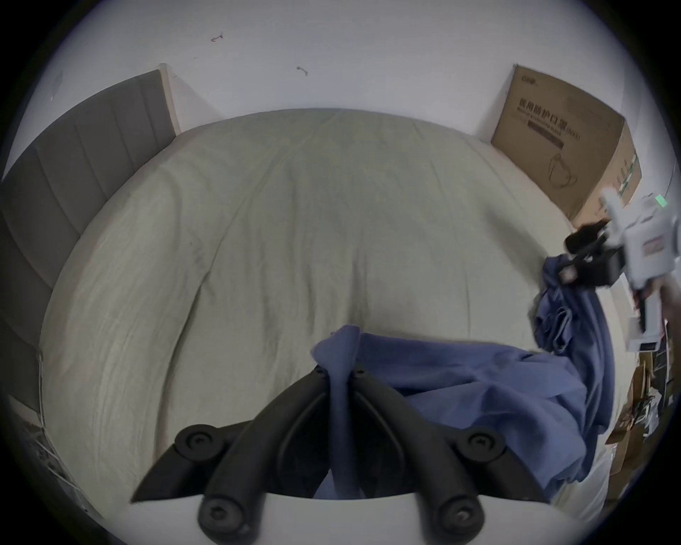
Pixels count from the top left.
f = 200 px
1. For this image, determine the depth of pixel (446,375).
5.3 inches
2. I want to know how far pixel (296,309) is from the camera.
6.3 inches
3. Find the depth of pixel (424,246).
8.3 inches
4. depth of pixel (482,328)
6.2 inches
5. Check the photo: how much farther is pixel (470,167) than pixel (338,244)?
7.0 inches
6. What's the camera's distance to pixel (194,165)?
12.5 inches
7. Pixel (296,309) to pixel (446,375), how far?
5.3 inches
